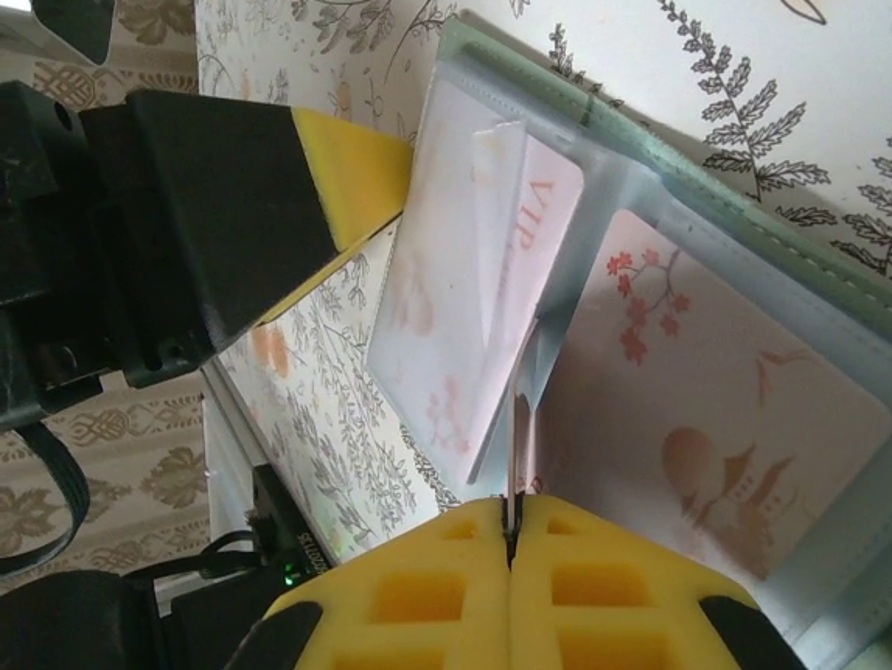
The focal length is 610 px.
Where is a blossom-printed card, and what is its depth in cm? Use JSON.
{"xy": [695, 425], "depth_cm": 9.8}
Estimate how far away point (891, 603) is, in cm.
8.1
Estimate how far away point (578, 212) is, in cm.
11.5
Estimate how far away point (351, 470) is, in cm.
26.0
